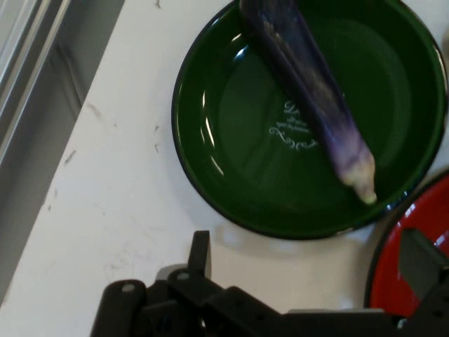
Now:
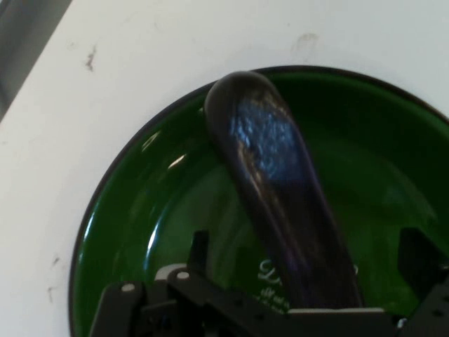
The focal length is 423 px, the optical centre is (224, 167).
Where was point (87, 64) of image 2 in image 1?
[156, 4]
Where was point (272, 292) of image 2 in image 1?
[294, 119]
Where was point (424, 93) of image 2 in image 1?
out of view
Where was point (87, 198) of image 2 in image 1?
[170, 88]
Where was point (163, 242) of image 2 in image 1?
[222, 104]
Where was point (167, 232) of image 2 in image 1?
[223, 98]
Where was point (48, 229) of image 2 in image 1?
[148, 110]
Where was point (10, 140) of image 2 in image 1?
[113, 62]
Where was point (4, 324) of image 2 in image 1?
[130, 169]
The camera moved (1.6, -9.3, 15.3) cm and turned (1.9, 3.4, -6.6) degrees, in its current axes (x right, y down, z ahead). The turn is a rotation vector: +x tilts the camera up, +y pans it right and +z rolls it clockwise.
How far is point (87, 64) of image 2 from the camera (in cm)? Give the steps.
Same point in image 1: (156, 4)
Lens distortion: small
Corrected for the turn = (156, 4) rotated by (-1.9, -3.4, 6.6) degrees = (149, 10)
Disparity in x = 149 - 87 = 62 px
Pixels from centre = 149 - 224 = -75 px
Depth = (focal length * move right - pixels from centre * move ahead) / disparity = (423 * 1.6 - (-75) * 15.3) / 62 = (676.8 - (-1147.5)) / 62 = 1824.3 / 62 = 29.4 cm
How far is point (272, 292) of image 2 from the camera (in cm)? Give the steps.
Same point in image 1: (294, 119)
Lens distortion: small
Corrected for the turn = (294, 119) rotated by (-1.9, -3.4, 6.6) degrees = (272, 140)
Disparity in y = 140 - 292 = -152 px
Pixels from centre = 140 - 167 = -27 px
Depth = (focal length * move down - pixels from centre * move ahead) / disparity = (423 * (-9.3) - (-27) * 15.3) / (-152) = (-3933.9 - (-413.1)) / (-152) = -3520.8 / (-152) = 23.2 cm
